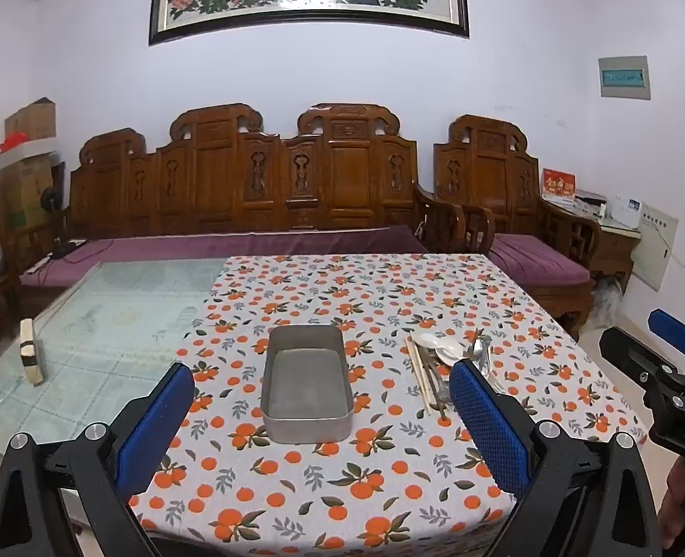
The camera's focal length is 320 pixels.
Input: Report the depth value at the rectangular grey metal tray located at (306, 385). In meters, please.
Output: 0.481
Input: How far from the spot at pixel (480, 142) is the rectangular grey metal tray located at (306, 385)? In meters, please.
Output: 1.629
Input: Which is more close to camera, the spot at pixel (480, 142) or the spot at pixel (418, 370)?
Output: spot at pixel (418, 370)
Input: From the spot at pixel (296, 390), how far is the spot at pixel (316, 157)? In meters, please.
Output: 1.308
Input: The spot at pixel (139, 333) to the spot at pixel (485, 357), how far? In meters, please.
Output: 0.709
